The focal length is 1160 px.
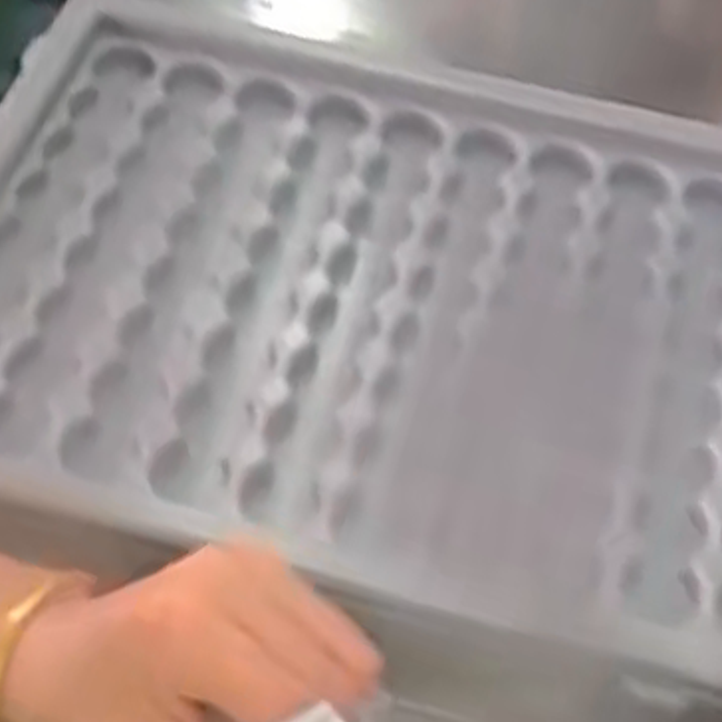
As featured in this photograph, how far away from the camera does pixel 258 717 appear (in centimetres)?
26.8

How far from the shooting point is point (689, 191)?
0.551 m

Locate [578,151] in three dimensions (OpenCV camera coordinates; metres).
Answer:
(0.103, -0.098, 0.563)

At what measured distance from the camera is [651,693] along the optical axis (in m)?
0.382

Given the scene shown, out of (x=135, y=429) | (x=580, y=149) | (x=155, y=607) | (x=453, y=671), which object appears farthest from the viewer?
(x=580, y=149)

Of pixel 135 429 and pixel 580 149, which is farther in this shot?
pixel 580 149

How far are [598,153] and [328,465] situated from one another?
0.731 ft

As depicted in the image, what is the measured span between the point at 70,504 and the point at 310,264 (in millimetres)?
157

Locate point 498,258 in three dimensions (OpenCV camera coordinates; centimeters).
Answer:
(6.0, -4.4, 51.3)

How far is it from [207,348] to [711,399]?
206 mm

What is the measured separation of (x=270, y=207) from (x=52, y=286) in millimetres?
106

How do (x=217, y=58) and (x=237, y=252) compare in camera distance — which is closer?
(x=237, y=252)

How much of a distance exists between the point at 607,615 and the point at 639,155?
0.818ft

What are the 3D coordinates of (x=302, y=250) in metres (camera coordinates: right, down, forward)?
(-0.026, -0.047, 0.517)

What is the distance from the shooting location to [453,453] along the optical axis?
45.1 cm

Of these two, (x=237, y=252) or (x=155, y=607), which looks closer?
(x=155, y=607)

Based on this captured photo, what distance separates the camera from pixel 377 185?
55.1 centimetres

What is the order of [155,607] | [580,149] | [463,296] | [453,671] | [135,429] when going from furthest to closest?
[580,149], [463,296], [135,429], [453,671], [155,607]

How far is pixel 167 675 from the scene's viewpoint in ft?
0.895

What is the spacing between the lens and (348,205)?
1.748ft

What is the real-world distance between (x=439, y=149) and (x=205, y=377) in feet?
0.562

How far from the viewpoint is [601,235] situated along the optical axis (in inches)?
21.03

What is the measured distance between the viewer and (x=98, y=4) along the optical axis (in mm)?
591
